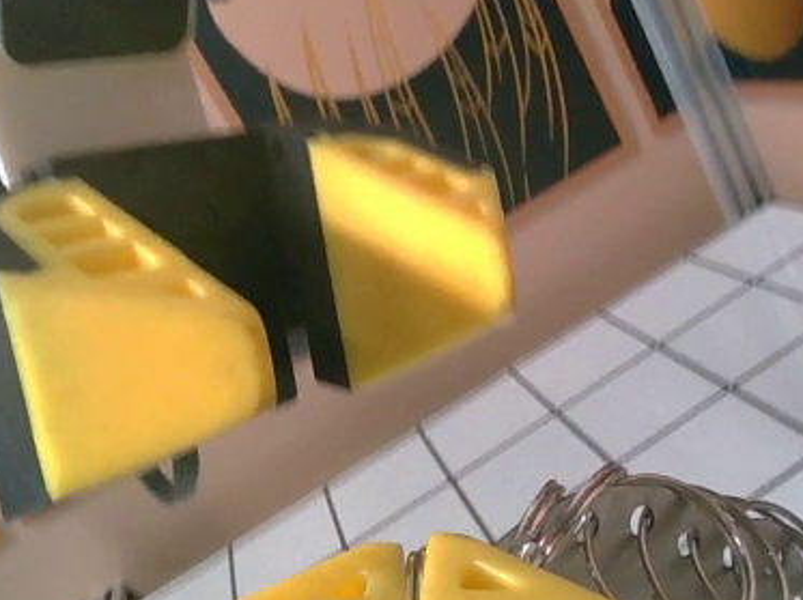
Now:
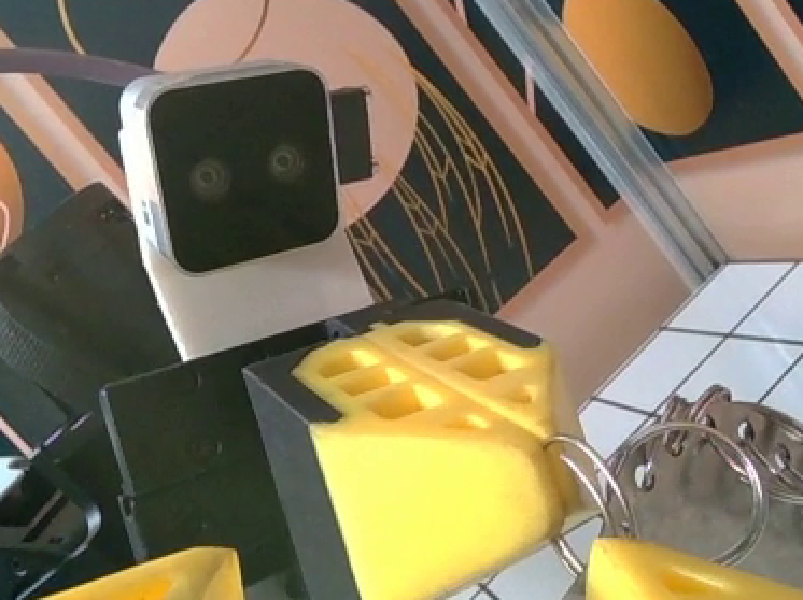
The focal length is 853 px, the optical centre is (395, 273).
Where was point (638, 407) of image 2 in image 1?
[643, 334]
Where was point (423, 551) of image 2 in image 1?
moved
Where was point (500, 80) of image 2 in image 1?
out of view
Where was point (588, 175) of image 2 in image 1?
[650, 80]
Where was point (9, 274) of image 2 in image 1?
moved
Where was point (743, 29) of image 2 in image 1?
out of view
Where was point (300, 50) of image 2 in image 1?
out of view
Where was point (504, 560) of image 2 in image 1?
moved
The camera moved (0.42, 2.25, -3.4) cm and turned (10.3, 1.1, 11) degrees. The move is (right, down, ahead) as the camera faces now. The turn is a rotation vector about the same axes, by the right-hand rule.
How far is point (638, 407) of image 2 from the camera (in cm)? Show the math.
Same point in image 1: (643, 334)
Lens distortion: small
Without the rotation = (643, 334) rotated by (-10.3, -1.1, -11) degrees = (653, 441)
Disparity in y = 441 − 407 = 34 px
Pixels from centre = 441 − 273 = 168 px
Depth = (focal length × move down − pixels from centre × move ahead) ÷ disparity = (853 × 2.25 − 168 × (-3.4)) ÷ 34 = (1919.25 − (-571.2)) ÷ 34 = 2490.45 ÷ 34 = 73.2 cm
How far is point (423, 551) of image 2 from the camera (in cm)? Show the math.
Same point in image 1: it moved, so can't triangulate
Depth ≈ 13.3 cm
